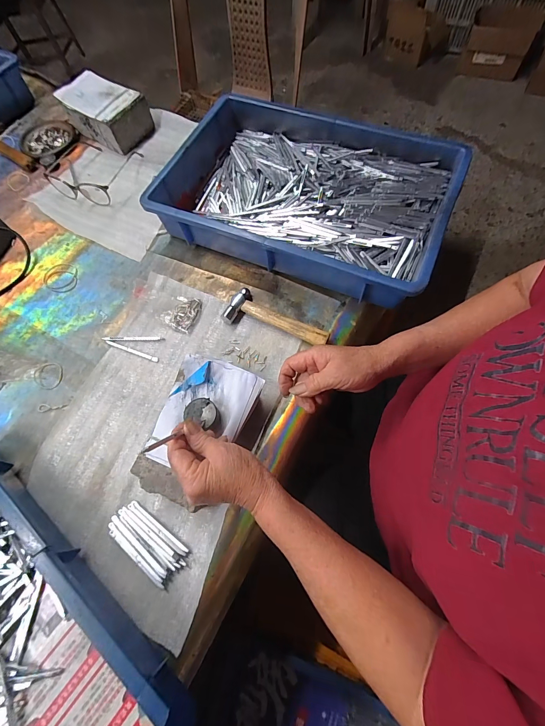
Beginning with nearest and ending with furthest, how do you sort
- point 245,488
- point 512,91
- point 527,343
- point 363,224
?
point 527,343, point 245,488, point 363,224, point 512,91

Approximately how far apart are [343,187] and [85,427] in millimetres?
516

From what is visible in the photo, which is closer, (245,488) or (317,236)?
(245,488)

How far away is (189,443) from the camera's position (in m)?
0.319

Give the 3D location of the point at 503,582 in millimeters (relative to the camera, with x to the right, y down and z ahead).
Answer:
(134, 128, 184)

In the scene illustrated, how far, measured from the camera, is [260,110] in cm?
54.9

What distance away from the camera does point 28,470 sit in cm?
41.2

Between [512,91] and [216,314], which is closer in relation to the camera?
[216,314]

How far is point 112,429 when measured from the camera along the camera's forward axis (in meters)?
0.418

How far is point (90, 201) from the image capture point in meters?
0.571

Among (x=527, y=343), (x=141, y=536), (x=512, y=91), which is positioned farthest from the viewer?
(x=512, y=91)

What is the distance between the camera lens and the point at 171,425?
37.6cm

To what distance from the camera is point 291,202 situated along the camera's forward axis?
51.2 cm

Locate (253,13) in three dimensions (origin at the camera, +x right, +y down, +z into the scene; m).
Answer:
(-0.045, -0.820, 0.737)

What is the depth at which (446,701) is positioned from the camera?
0.678 feet

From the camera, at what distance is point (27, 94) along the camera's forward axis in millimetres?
678

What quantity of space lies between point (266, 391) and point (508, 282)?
30.2cm

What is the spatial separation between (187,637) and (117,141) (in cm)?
77.9

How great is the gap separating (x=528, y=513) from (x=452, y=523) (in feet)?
0.180

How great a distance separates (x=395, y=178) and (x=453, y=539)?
49.4 centimetres

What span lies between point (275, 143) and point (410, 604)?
67.2cm

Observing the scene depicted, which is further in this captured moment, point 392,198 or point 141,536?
point 392,198

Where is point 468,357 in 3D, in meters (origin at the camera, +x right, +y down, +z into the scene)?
(0.171, -0.005, 0.274)
